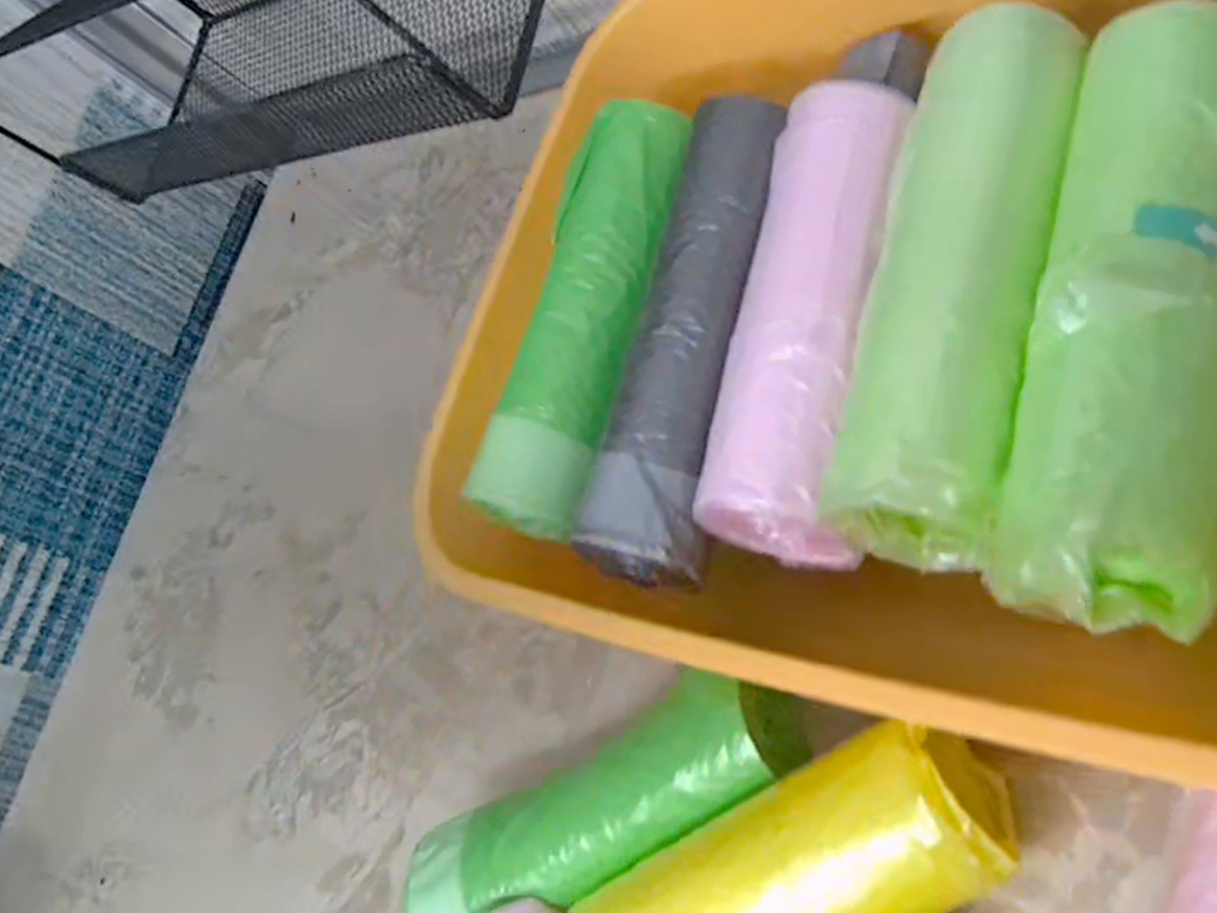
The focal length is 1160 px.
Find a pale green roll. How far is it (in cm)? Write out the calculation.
Location: (939, 347)
Opposite edges: (894, 560), (1021, 3)
Span in the image = sqrt((1021 - 894)^2 + (560 - 3)^2) = 571 px
Actual span: about 14.7 cm
Depth = focal length * actual span / span in the image = 1160 * 14.7 / 571 = 29.9 cm
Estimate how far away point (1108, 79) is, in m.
0.293
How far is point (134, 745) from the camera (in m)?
0.611
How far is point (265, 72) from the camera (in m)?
0.702
